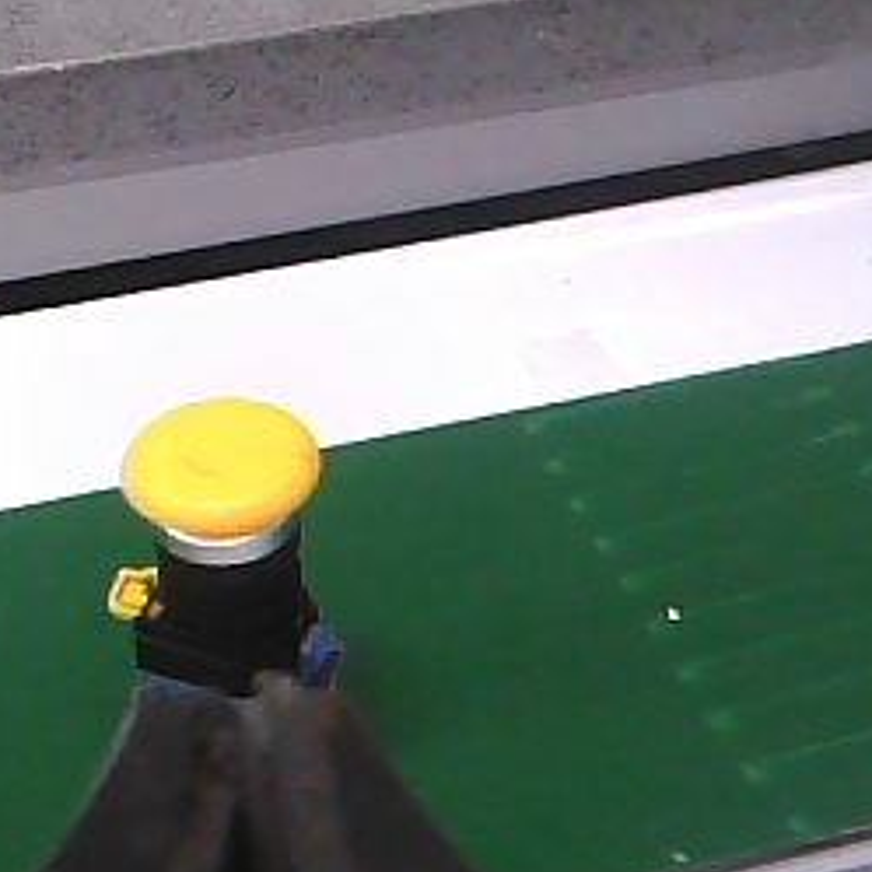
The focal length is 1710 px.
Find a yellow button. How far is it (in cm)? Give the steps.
Location: (222, 467)
Edges: (124, 471), (316, 471)
Span in pixels = 316 - 124 = 192 px
Actual span ≈ 3.7 cm
Depth = focal length * actual span / span in pixels = 1710 * 3.7 / 192 = 33.0 cm
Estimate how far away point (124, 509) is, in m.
0.43
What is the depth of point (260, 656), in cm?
34.8
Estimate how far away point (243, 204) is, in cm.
63.0
